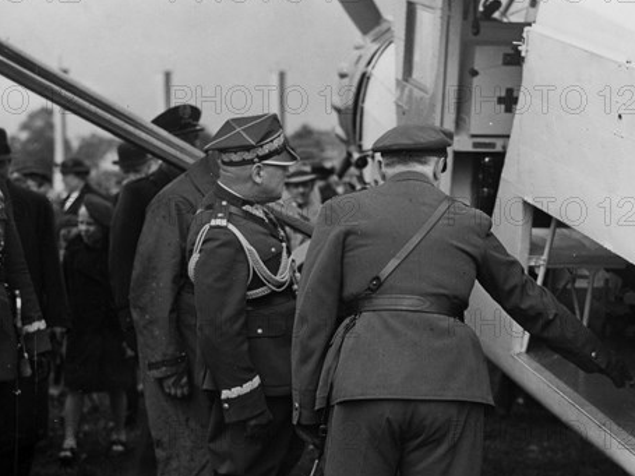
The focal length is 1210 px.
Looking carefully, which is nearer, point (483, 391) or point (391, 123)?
point (483, 391)

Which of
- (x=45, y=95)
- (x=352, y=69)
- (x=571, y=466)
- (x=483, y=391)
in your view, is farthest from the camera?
(x=352, y=69)

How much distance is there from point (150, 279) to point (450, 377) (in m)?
1.75

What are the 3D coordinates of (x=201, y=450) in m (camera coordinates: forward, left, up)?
(5.43, 0.52, -0.95)

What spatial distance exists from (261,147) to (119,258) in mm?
1223

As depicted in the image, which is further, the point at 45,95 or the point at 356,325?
the point at 45,95

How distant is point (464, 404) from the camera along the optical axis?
418 cm

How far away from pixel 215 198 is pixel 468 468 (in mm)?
1747

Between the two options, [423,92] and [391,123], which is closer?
[423,92]

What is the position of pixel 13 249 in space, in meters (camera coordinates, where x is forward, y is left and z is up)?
(5.65, 1.43, -0.05)

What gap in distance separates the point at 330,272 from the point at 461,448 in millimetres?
762

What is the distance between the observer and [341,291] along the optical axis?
4.36 metres

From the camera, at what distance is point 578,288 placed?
23.4ft

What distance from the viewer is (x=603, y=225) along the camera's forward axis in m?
4.82

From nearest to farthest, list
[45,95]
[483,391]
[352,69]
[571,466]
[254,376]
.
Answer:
[483,391] < [254,376] < [45,95] < [571,466] < [352,69]

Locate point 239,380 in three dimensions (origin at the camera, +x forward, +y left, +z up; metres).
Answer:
(4.96, 0.32, -0.58)

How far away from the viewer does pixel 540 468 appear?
23.7 feet

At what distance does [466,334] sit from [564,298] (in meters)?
2.79

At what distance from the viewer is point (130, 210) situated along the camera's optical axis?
6.10 metres

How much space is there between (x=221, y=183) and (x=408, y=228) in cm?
124

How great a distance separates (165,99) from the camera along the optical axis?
776 inches

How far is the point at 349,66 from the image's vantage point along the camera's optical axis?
9.79m

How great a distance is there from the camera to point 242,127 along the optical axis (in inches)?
205
